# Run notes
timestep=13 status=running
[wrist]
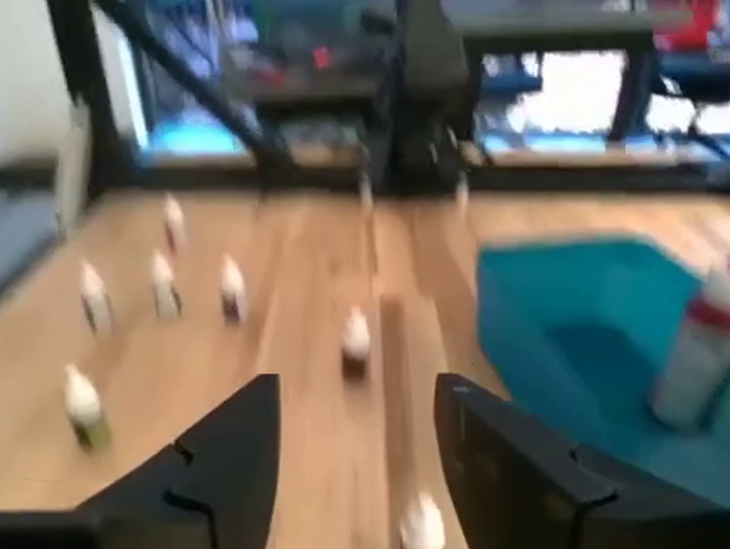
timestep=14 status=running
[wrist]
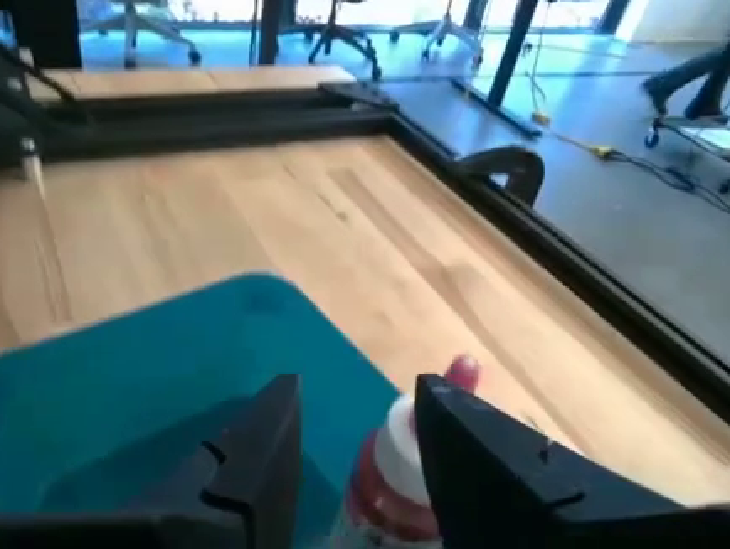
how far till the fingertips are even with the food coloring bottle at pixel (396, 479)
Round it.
2 cm
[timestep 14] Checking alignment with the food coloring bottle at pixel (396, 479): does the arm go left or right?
right
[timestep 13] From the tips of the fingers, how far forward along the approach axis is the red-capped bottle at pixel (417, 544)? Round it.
8 cm
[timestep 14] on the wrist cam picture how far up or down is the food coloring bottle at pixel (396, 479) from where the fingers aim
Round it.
down by 4 cm
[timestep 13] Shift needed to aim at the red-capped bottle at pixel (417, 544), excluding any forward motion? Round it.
right by 3 cm; down by 12 cm
